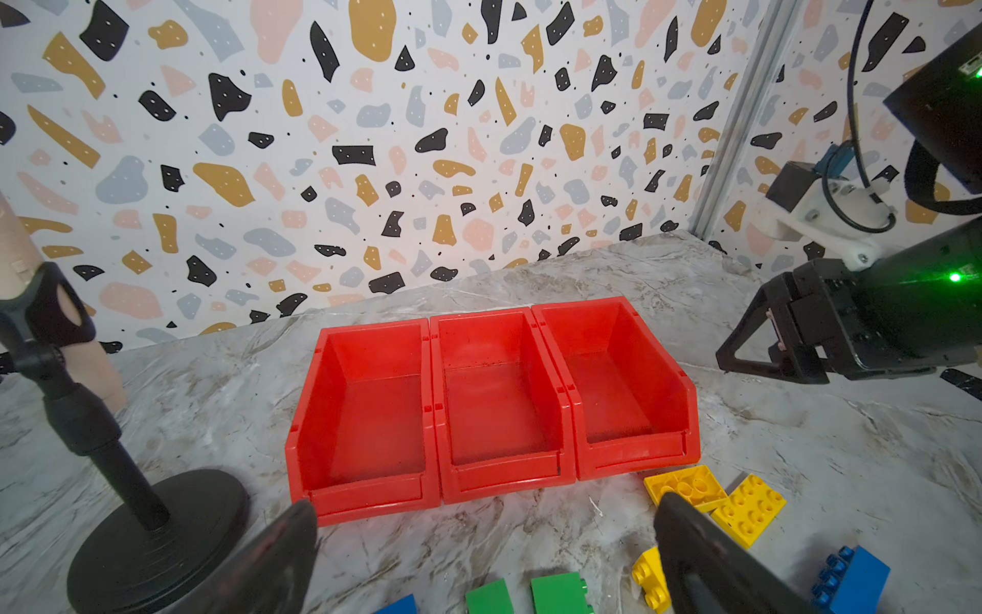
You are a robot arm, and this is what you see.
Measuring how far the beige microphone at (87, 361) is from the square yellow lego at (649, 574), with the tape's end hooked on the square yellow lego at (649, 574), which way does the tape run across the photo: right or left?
left

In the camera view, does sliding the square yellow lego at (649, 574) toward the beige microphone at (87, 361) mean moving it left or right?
left

